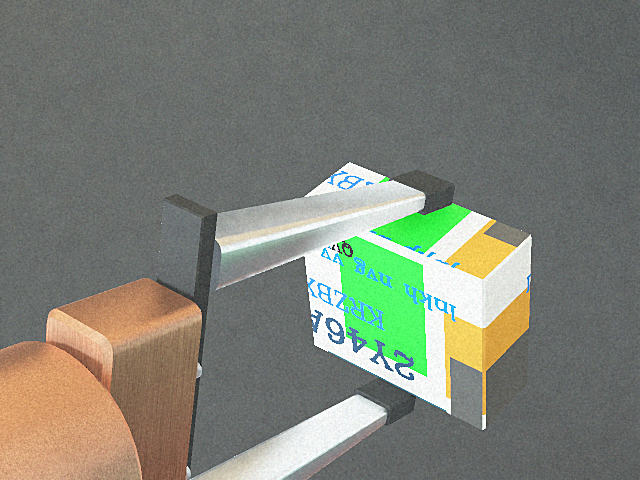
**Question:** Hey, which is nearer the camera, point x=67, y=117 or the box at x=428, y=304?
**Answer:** box at x=428, y=304

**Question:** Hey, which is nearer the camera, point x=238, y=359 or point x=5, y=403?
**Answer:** point x=5, y=403

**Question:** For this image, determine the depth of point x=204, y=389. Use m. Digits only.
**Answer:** 1.54

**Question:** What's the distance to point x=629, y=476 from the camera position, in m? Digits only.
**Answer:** 1.55

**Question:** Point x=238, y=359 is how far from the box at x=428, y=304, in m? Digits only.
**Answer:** 1.14

